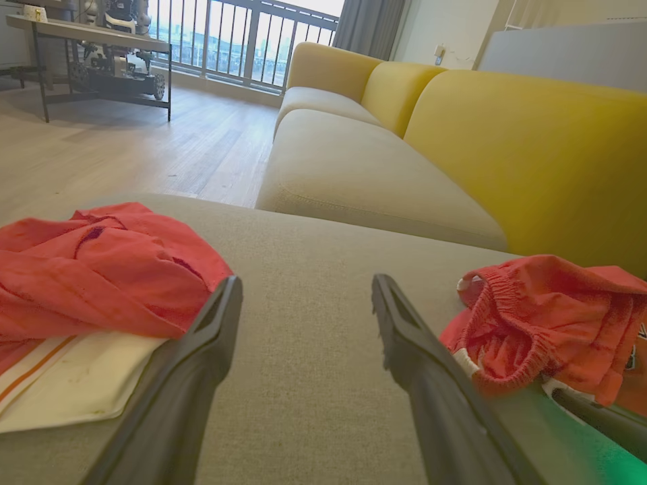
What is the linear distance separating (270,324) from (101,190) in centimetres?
109.3

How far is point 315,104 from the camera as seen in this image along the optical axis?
5.280ft

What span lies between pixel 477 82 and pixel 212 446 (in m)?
1.21

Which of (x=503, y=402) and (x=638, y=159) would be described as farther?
(x=638, y=159)

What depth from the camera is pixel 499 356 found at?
0.26m

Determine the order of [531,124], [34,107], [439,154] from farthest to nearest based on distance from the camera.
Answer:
[34,107], [439,154], [531,124]

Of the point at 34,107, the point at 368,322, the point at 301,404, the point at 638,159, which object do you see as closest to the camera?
the point at 301,404

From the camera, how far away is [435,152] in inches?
45.72

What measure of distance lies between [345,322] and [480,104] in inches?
37.38

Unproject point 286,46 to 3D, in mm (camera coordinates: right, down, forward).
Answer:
(-335, -1782, 2907)

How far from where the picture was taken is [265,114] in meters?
2.63

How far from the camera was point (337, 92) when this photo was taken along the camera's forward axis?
7.508 ft

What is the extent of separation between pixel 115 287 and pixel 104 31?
5.922ft

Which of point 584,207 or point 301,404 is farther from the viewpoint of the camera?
point 584,207

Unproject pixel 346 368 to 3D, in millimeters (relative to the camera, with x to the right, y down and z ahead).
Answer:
(17, 96, 256)

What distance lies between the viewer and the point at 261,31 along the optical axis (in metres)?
2.84

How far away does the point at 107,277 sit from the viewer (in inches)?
8.44

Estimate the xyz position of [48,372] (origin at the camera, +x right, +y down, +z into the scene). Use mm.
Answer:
(-167, 79, 188)

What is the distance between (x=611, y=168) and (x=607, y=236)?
14.6 centimetres

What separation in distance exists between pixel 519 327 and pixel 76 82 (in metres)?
2.60

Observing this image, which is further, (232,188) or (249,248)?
(232,188)

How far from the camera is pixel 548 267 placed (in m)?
0.29

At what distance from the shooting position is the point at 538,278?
29.3 cm
